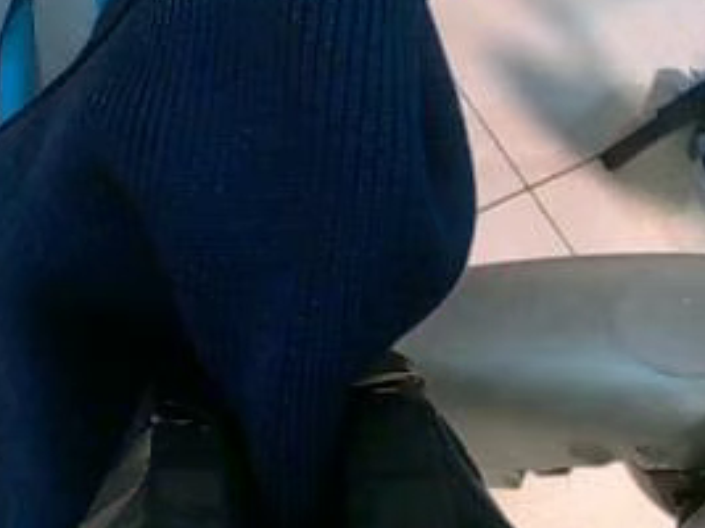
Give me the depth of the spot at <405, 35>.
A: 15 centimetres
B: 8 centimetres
B
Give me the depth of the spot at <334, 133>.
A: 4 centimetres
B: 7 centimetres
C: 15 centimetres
B
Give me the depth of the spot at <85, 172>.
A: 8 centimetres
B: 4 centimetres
A
